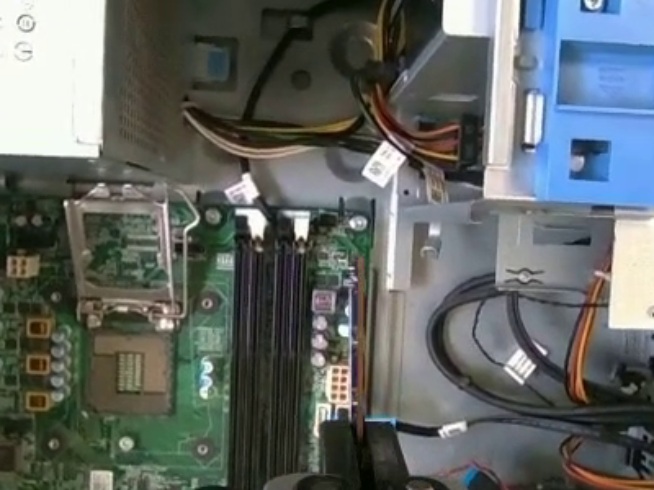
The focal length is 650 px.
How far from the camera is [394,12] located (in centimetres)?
27.6

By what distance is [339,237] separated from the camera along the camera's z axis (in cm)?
32.2

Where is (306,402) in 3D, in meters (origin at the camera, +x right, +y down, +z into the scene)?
(-0.010, 0.079, 0.323)

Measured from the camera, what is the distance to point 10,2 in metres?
0.173

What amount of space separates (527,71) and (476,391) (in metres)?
0.197

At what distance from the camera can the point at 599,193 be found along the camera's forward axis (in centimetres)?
17.2

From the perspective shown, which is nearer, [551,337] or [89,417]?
[89,417]

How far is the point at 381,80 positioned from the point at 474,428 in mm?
189

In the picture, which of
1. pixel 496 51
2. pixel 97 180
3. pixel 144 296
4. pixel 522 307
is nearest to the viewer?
pixel 496 51

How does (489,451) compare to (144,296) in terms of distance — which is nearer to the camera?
(144,296)

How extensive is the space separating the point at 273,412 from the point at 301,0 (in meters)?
0.206

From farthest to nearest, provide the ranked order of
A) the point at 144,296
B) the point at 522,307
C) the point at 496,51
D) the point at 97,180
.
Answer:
1. the point at 522,307
2. the point at 144,296
3. the point at 97,180
4. the point at 496,51

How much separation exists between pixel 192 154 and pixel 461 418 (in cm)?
19.6

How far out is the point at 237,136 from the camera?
0.313 meters

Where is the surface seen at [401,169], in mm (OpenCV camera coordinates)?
(37, -38, 325)

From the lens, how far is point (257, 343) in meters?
0.316

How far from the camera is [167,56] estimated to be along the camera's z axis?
0.263m

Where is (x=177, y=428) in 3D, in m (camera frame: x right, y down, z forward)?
(-0.076, 0.093, 0.322)

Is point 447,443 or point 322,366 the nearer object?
point 322,366

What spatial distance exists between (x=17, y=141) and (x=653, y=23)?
0.172 m

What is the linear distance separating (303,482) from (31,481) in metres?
0.259

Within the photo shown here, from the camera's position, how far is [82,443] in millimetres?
320

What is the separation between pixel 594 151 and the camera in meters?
0.174
